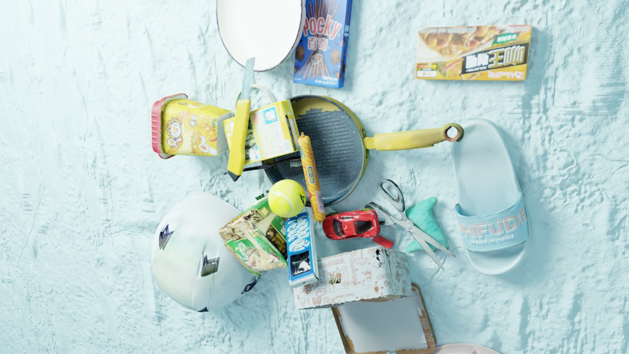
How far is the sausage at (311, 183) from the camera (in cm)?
75.4
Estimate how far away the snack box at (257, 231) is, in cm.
81.6
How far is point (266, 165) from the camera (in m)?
0.801
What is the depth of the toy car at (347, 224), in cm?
78.3
